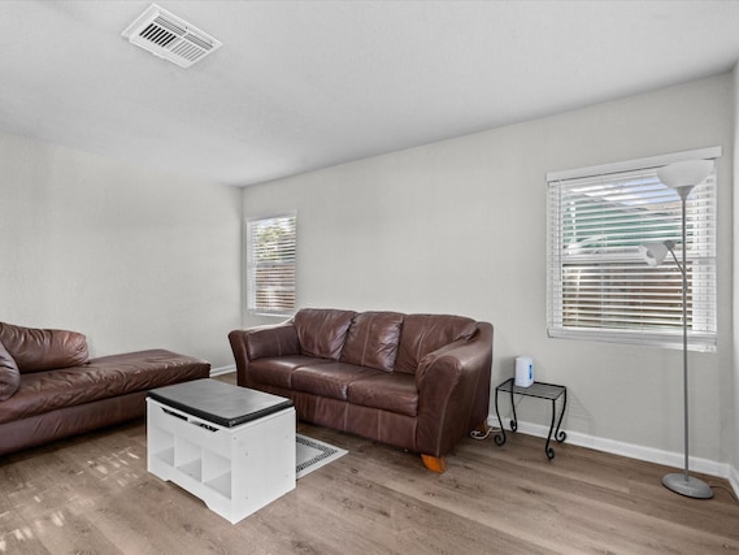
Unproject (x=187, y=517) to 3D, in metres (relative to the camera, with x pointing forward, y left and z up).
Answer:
(2.01, 0.91, -1.21)

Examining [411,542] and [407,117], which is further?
[407,117]

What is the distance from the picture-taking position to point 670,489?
224cm

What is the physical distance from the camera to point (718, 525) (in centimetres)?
191

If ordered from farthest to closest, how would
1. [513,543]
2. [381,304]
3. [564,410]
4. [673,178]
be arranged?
[381,304] > [564,410] > [673,178] > [513,543]

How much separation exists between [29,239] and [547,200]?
455 cm

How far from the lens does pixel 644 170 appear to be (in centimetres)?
269

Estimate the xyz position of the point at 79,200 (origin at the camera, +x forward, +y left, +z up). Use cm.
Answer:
(400, 288, 76)

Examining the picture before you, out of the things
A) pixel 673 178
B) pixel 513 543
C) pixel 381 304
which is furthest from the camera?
pixel 381 304

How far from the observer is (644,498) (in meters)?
2.16

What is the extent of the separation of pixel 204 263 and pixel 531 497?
14.4 ft

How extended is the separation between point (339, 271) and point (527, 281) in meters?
2.04

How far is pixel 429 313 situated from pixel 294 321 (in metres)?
1.45

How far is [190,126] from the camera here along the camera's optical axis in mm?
3383

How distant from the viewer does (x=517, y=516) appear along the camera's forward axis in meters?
2.00

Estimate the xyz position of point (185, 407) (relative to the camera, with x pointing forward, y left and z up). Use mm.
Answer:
(2213, 1019, -719)

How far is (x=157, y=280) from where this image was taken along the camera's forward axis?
459 cm

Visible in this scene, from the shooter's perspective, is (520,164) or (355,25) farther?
(520,164)

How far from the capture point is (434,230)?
3.67 meters

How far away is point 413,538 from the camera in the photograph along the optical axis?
6.00 ft

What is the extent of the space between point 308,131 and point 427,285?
1743mm

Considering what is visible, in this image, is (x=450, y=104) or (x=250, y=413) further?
(x=450, y=104)

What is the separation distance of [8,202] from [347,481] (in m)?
3.81
